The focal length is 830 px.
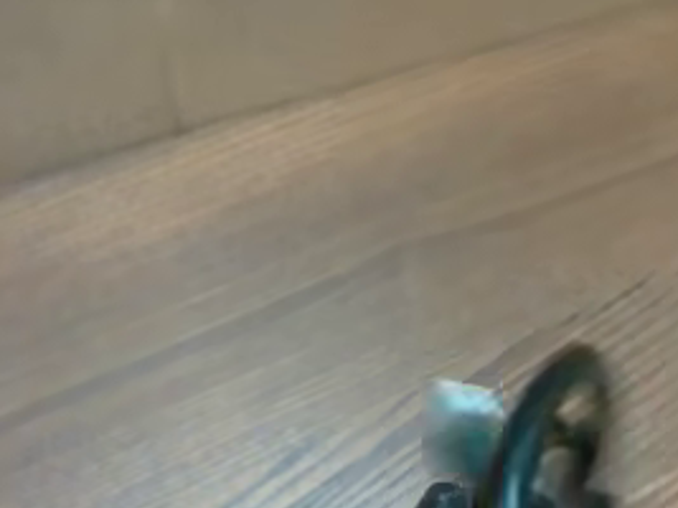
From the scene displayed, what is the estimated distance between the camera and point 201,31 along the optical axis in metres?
0.566

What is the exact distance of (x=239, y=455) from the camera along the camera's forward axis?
47.6 cm

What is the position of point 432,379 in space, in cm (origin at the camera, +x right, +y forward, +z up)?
(5.9, 50.7, -7.7)

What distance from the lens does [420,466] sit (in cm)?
47.4

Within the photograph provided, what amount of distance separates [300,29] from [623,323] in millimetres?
306

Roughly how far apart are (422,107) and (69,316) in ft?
0.973

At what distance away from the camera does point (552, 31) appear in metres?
0.722

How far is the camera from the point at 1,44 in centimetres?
51.5

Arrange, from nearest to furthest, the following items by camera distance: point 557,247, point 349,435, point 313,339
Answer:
point 349,435 → point 313,339 → point 557,247

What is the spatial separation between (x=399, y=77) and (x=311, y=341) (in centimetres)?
25.6

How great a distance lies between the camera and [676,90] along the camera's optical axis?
27.03 inches

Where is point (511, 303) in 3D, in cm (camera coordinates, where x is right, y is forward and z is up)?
(11.6, 54.4, -3.3)

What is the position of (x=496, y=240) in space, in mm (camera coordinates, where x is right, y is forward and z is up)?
(112, 575, 10)

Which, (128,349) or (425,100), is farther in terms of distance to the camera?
(425,100)

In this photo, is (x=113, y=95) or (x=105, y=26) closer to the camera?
(x=105, y=26)

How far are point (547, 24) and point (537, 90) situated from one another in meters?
0.081

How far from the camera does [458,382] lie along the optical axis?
507mm

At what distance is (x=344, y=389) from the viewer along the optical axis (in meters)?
0.503

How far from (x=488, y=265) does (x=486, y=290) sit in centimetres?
2.2

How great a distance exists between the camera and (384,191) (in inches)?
23.56

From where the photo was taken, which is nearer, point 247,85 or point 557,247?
point 557,247

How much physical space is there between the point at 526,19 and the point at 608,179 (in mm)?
173

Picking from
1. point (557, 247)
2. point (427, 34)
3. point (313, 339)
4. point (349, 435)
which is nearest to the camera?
point (349, 435)
